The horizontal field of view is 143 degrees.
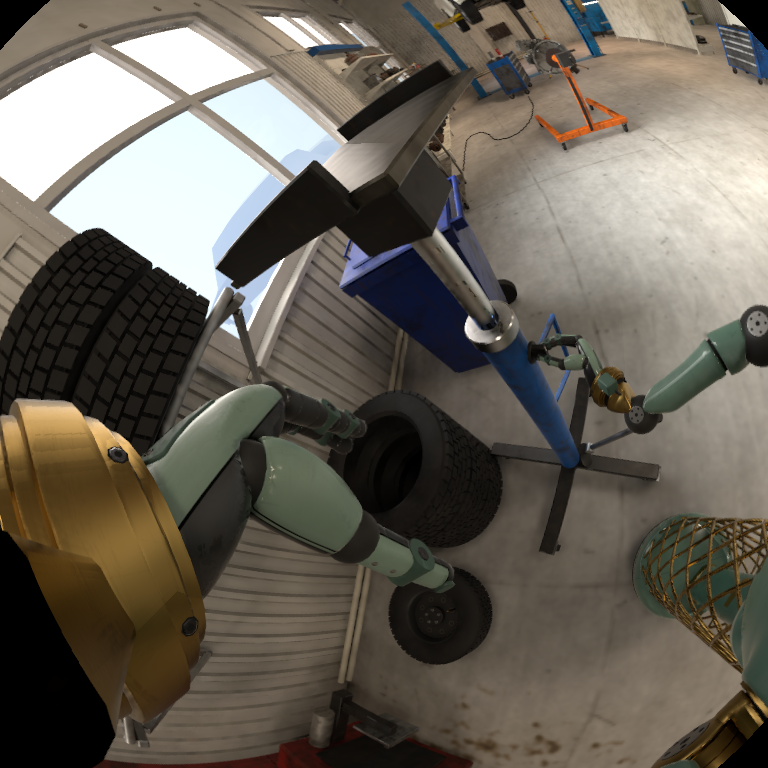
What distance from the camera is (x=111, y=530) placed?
0.025 meters

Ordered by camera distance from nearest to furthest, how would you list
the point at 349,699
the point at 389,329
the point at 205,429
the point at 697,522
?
the point at 205,429
the point at 697,522
the point at 349,699
the point at 389,329

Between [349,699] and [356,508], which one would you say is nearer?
[356,508]

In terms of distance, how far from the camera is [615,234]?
143.0 cm

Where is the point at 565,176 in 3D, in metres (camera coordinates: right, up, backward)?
(1.599, 1.828, -1.932)

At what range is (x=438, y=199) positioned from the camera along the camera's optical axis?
0.286m

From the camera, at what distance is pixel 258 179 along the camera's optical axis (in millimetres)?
11977

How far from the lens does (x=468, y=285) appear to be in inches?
15.34

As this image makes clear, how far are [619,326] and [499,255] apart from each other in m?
1.113

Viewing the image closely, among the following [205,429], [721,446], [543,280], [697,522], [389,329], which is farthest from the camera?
[389,329]

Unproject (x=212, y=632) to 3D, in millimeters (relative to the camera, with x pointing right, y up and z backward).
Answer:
(-721, -1045, -843)

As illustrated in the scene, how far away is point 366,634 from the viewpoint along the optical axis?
4.453 ft

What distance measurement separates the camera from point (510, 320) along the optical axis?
43.5 centimetres

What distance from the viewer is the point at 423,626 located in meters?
1.134

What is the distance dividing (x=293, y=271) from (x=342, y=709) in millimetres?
2347

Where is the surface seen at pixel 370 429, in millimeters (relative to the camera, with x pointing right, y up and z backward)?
(-63, -214, -1430)

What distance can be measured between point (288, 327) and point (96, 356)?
1183mm

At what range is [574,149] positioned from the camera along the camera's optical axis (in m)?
1.987

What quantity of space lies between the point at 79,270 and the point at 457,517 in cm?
131.8

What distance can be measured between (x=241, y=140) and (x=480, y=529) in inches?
106.88

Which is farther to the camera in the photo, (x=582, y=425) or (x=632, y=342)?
(x=632, y=342)

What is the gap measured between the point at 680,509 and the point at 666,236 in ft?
5.156

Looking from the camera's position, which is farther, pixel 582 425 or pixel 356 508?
pixel 582 425
